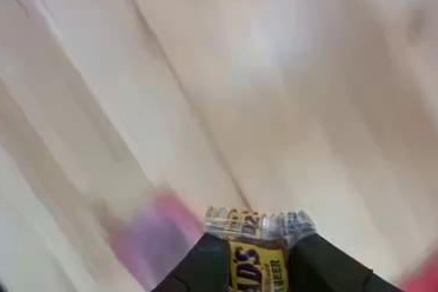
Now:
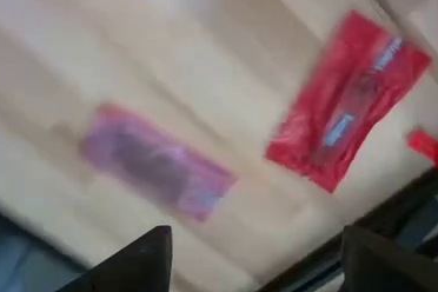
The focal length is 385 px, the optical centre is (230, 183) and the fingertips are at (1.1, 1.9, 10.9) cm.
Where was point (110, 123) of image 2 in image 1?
[163, 223]
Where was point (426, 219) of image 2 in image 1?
out of view
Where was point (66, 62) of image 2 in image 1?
[136, 133]
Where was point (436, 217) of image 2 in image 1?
out of view
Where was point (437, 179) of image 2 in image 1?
out of view
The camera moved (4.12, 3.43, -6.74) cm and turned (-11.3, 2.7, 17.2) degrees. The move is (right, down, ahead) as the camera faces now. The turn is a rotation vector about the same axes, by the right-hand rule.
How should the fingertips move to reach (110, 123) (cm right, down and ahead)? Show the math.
Match in image 1: (163, 223)
Lens distortion: small
Without the rotation = (163, 223) rotated by (11.3, -2.7, -17.2) degrees = (148, 169)
Disparity in y = 169 - 123 = 46 px
Pixels from centre = 169 - 183 = -14 px
Depth = (focal length · move down - pixels from centre · move ahead) / disparity = (385 · 3.43 - (-14) · (-6.74)) / 46 = (1320.55 - 94.36) / 46 = 1226.19 / 46 = 26.7 cm
Right of the camera = (x - centre x) · depth / focal length = (110 - 230) · 26.7 / 385 = -8.3 cm
Down from the camera = (y - centre y) · depth / focal length = (123 - 183) · 26.7 / 385 = -4.2 cm
Offset = (right, down, depth) - fingertips = (-8.3, -4.2, 26.7) - (1.1, 1.9, 10.9) = (-9.4, -6.1, 15.8) cm
Would the fingertips close on that exact spot? no
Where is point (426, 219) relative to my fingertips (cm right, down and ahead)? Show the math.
Match in image 1: out of view, so can't triangulate
Depth by eye ≈ 26.4 cm
Right of the camera ≈ 13.6 cm
Down from the camera ≈ 2.5 cm
Offset = (right, down, depth) - fingertips = (13.6, 2.5, 26.4) - (1.1, 1.9, 10.9) = (12.5, 0.6, 15.5) cm
Would the fingertips close on that exact spot? no
